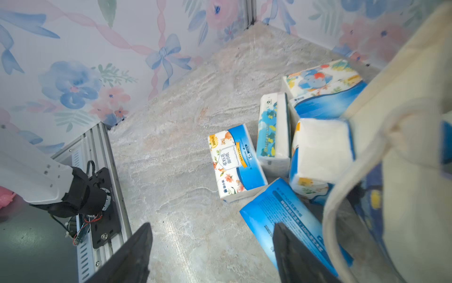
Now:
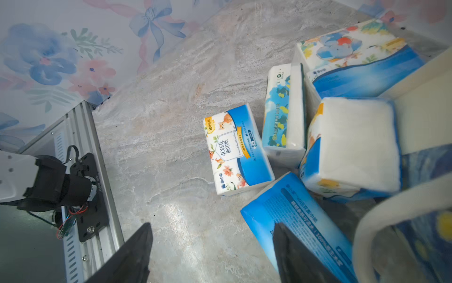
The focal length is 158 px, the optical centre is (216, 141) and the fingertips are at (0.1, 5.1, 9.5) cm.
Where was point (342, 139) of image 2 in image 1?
[313, 148]
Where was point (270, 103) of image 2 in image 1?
[261, 123]
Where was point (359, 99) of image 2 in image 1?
[325, 119]
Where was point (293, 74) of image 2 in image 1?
[279, 101]
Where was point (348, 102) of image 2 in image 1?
[317, 121]
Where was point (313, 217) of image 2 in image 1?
[299, 213]
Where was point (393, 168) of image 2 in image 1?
[348, 167]
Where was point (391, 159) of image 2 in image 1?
[348, 161]
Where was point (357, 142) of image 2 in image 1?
[324, 150]
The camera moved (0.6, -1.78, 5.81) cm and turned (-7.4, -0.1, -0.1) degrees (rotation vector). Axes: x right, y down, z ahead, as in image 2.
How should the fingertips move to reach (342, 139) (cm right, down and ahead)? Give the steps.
Same point in image 1: (313, 148)
Lens distortion: small
Without the rotation = (313, 148) rotated by (7.4, 0.1, 0.1) degrees = (314, 128)
Parallax in x = 314 - 342 = -28 px
Pixels from centre = 314 - 216 = 98 px
Depth = (focal length * move right - pixels from centre * move ahead) / parallax = (158 * 0.6 - 98 * 5.81) / (-28) = (94.8 - 569.38) / (-28) = -474.58 / (-28) = 16.9 cm
Right of the camera = (x - centre x) * depth / focal length = (342 - 216) * 16.9 / 158 = 13.5 cm
Down from the camera = (y - centre y) * depth / focal length = (139 - 141) * 16.9 / 158 = -0.2 cm
Offset = (right, down, depth) - fingertips = (13.5, -0.2, 16.9) - (0.1, 5.1, 9.5) = (13.4, -5.3, 7.4) cm
Between the fingers? no
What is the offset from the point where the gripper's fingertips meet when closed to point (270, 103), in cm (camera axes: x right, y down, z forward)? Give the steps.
Same point in image 1: (261, 123)
Lens distortion: small
Without the rotation = (261, 123) rotated by (7.4, 0.1, 0.1) degrees = (262, 102)
Parallax in x = 262 - 270 = -8 px, too small to triangulate
Depth ~ 25.6 cm
Right of the camera ~ 8.8 cm
Down from the camera ~ -5.7 cm
Offset = (right, down, depth) - fingertips = (8.8, -5.7, 25.6) - (0.1, 5.1, 9.5) = (8.7, -10.8, 16.1) cm
Between the fingers? no
